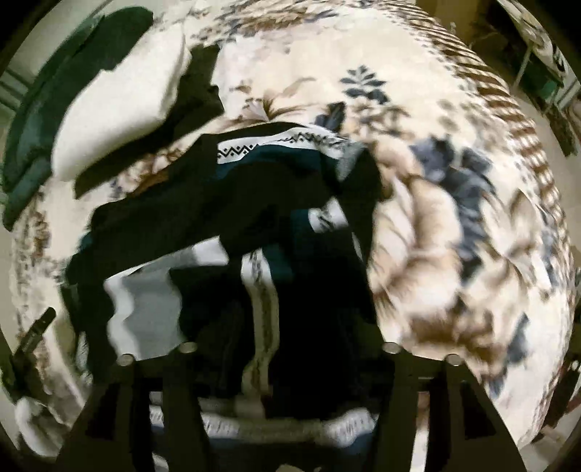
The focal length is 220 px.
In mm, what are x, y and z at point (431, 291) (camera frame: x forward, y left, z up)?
(166, -125, -40)

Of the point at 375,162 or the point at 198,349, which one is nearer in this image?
the point at 198,349

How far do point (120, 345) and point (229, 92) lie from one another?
1.121ft

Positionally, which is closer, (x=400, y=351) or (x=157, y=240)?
(x=400, y=351)

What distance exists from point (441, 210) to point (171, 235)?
0.262 meters

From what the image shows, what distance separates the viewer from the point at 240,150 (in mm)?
197

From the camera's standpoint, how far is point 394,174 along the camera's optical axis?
0.186 metres

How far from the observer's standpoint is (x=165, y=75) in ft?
0.620

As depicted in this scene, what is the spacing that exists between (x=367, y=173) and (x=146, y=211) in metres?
0.230

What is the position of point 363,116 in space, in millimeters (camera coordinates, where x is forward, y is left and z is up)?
(201, -80, 139)

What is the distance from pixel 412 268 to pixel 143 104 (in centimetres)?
33.6

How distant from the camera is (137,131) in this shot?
0.654 feet

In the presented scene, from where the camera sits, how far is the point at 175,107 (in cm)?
21.7

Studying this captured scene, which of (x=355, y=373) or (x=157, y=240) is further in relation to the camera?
(x=157, y=240)

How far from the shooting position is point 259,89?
232 mm

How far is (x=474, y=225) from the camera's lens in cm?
16.3

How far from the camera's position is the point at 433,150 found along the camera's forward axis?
181 millimetres

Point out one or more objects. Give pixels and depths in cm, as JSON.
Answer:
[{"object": "floral bedspread", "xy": [453, 217], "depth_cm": 16.9}]
